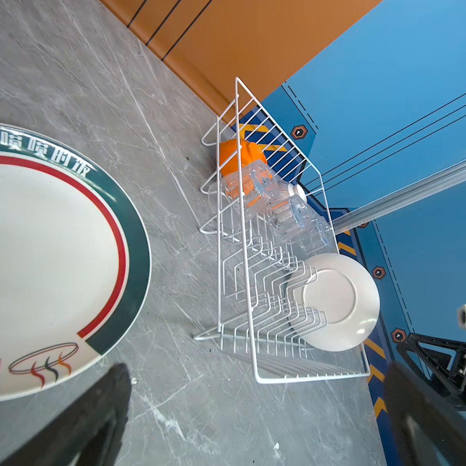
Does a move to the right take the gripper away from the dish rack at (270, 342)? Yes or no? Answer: no
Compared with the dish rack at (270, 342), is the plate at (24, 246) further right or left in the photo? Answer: left
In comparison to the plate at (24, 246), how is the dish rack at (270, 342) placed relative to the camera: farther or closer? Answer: farther
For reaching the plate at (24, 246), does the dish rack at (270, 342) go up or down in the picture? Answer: up
